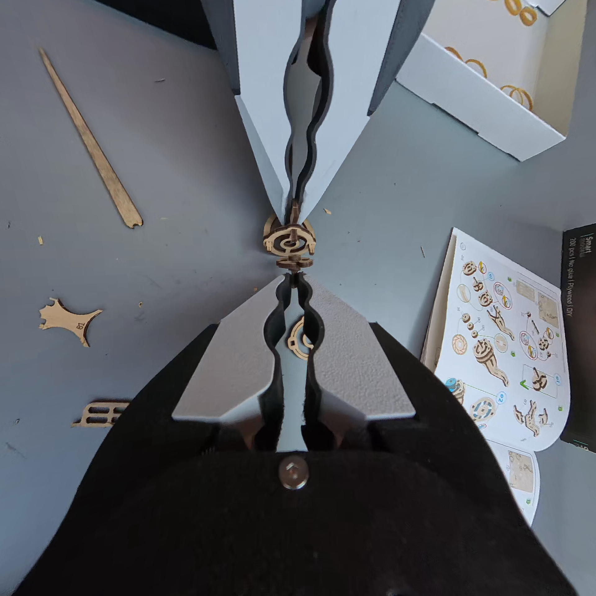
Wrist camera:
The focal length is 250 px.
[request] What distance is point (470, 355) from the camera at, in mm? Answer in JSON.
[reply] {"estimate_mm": 186}
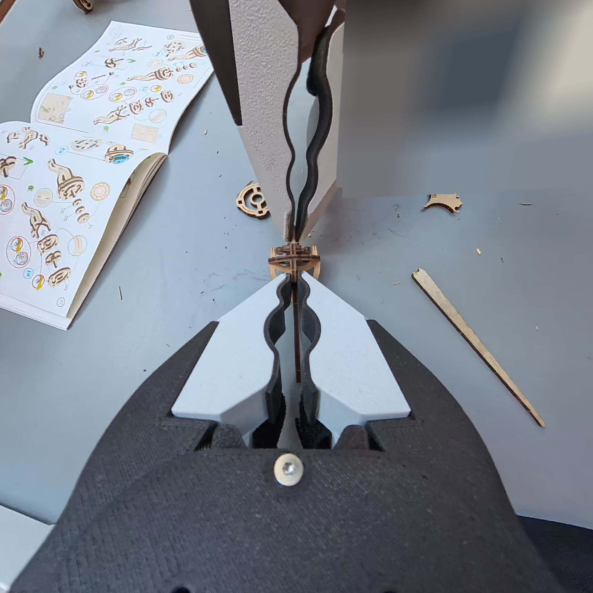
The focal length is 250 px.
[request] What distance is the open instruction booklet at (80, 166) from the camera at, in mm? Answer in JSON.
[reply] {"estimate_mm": 186}
